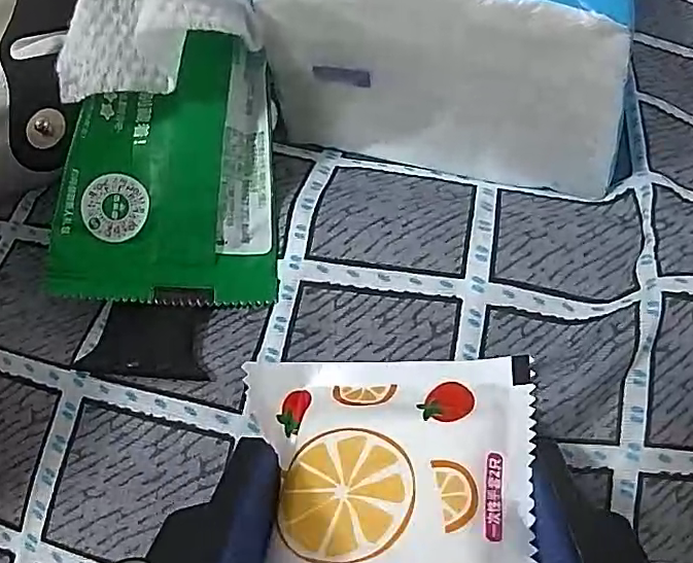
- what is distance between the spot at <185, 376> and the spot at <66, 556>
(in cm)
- I get 4.8cm.
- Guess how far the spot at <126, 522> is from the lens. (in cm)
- Its depth is about 11.7cm.
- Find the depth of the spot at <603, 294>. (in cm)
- The spot at <603, 294> sits about 13.3cm away.
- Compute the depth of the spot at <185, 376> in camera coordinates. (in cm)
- Around 13.5cm.
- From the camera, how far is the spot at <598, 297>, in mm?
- Somewhere near 133mm.
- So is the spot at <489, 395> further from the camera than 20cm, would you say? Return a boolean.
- false
